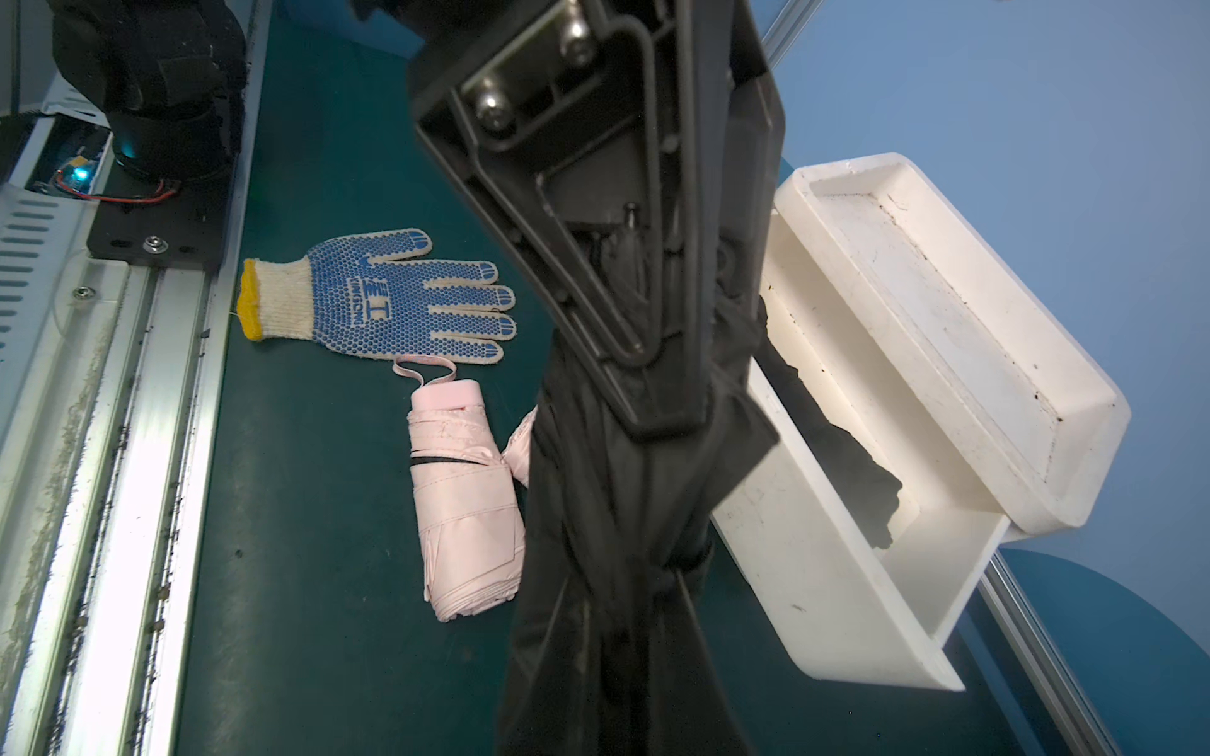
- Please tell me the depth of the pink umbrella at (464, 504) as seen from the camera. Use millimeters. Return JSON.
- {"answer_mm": 306}
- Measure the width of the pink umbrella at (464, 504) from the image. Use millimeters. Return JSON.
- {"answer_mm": 74}
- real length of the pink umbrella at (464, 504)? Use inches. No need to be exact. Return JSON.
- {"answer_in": 8}
